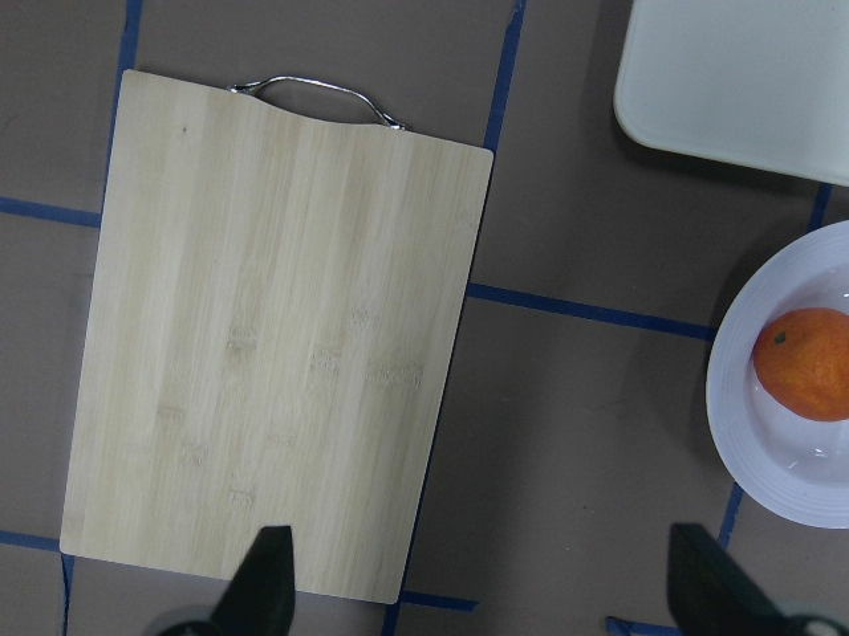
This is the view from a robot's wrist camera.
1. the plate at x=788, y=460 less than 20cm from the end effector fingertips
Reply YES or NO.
NO.
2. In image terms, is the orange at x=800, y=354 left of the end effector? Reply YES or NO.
NO.
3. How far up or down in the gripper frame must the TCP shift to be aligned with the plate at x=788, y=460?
7.4cm down.
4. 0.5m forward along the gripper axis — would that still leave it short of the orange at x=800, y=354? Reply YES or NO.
NO.
